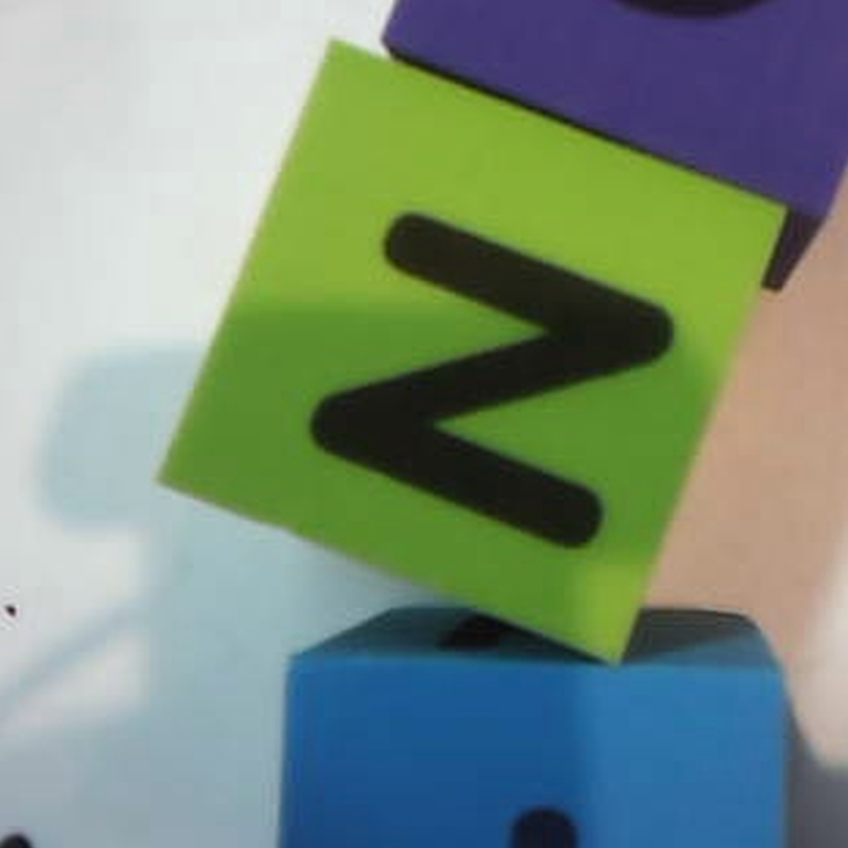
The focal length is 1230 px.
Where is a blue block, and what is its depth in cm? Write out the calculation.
Pixel: (535, 838)
Edges: (281, 825), (782, 830)
Size in the image = √((782 − 281)² + (830 − 825)²) = 501 px
Actual size ≈ 4.9 cm
Depth = focal length × actual size ÷ size in the image = 1230 × 4.9 ÷ 501 = 12.0 cm
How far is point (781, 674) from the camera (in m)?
0.12
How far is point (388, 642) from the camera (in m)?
0.13
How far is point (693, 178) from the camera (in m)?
0.12
